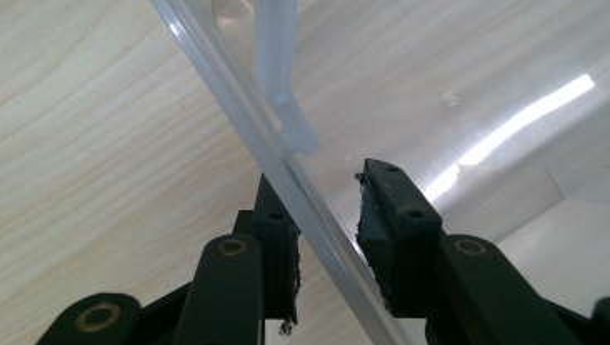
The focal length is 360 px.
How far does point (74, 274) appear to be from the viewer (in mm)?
168

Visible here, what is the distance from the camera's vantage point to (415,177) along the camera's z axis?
0.170 m

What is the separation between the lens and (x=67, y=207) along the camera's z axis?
0.167 meters

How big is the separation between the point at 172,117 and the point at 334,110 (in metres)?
0.075

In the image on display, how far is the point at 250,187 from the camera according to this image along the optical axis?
0.168 m

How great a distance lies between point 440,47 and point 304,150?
0.079 m

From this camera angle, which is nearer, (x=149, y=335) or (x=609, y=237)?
(x=149, y=335)

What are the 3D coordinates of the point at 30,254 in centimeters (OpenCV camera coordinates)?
(-13.0, 3.9, 16.8)

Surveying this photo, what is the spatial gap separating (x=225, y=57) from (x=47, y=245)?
0.402 ft

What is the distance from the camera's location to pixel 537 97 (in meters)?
0.169

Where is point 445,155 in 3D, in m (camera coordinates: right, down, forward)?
(0.065, -0.008, 0.169)

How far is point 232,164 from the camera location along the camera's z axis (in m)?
0.168

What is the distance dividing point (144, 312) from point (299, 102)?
0.400ft

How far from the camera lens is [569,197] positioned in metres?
0.170

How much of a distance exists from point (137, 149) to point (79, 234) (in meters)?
0.049

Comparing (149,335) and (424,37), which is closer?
(149,335)

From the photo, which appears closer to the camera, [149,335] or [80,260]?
[149,335]

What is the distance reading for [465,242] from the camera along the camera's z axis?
0.249ft

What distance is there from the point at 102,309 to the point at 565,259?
19.3 centimetres

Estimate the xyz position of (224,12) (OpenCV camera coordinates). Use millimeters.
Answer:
(-37, -73, 165)

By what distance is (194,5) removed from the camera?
0.539 feet
